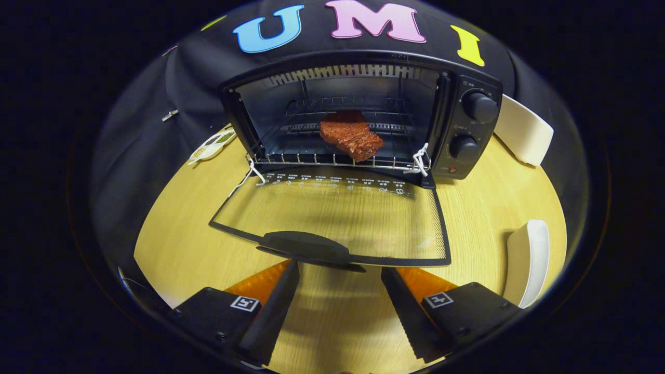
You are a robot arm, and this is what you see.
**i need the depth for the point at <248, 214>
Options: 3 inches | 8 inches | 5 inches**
8 inches

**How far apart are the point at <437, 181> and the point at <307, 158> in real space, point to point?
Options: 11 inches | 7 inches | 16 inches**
7 inches

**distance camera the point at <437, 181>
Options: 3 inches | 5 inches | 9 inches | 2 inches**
9 inches

